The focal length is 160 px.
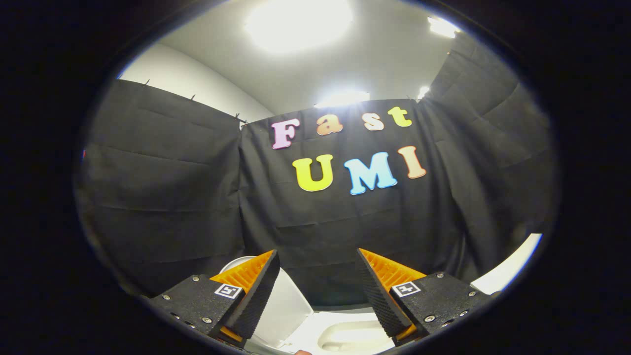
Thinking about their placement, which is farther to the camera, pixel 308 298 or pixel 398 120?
pixel 398 120

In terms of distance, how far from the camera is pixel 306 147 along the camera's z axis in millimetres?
1391

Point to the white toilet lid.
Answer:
(288, 306)

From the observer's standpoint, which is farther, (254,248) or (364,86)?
(364,86)

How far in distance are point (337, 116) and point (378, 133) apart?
43.7cm

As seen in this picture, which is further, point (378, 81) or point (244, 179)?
point (378, 81)

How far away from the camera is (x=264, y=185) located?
125.1cm

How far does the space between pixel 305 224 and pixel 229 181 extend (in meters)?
0.724

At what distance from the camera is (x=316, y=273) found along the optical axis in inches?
42.77

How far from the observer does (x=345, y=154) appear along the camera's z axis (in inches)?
51.72

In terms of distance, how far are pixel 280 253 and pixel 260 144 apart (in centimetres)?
109.6

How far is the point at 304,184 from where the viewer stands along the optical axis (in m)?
1.277

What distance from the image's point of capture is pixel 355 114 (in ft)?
4.641

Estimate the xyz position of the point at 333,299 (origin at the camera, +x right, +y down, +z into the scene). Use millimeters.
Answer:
(104, 1104, 1016)

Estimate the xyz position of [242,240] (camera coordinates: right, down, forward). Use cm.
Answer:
(-60.5, 50.2, 107.8)

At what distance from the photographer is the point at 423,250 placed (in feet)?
3.268

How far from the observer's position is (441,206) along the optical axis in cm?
99.8

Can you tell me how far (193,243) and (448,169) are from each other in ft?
6.250
